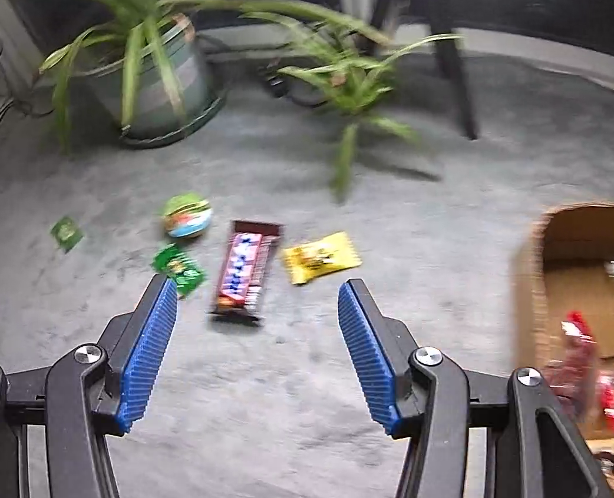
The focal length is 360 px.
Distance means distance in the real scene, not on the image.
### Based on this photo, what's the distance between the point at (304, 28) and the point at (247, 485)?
31.8cm

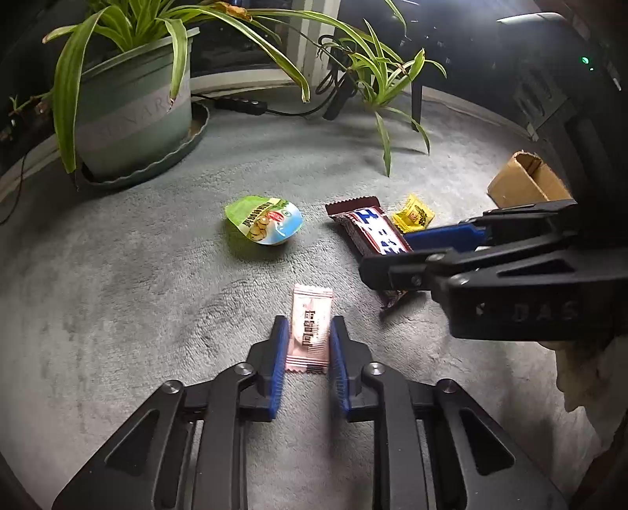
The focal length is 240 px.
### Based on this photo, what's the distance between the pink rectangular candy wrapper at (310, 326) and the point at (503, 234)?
12.6cm

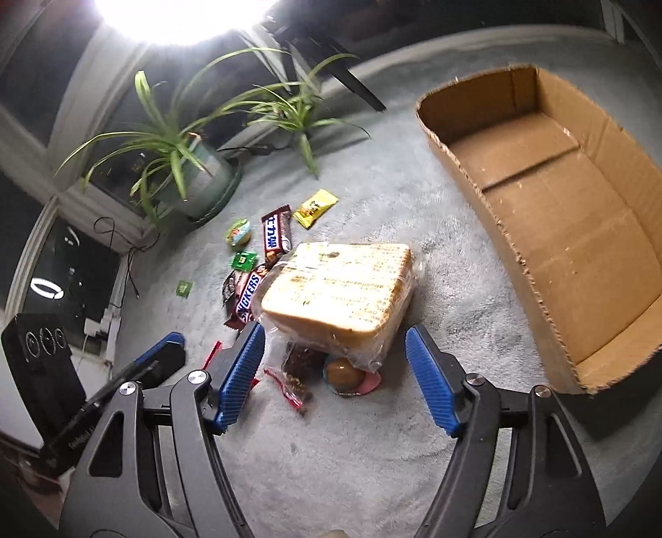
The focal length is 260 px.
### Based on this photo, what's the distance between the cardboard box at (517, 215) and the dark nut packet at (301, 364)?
21.4cm

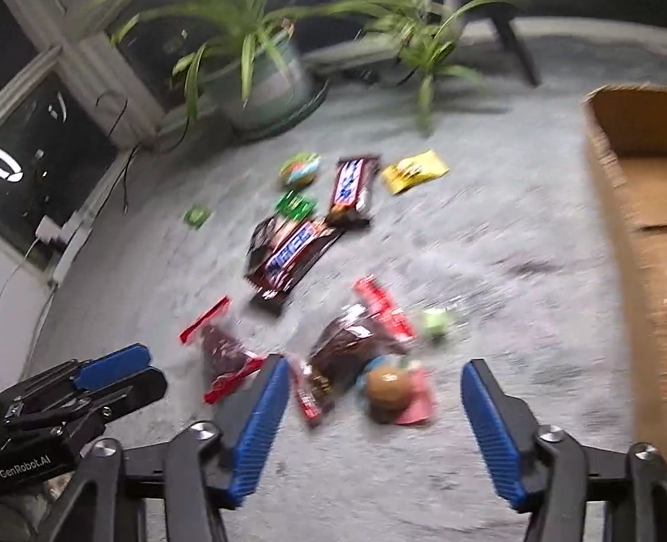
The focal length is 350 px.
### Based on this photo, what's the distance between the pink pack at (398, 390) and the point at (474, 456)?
5.7cm

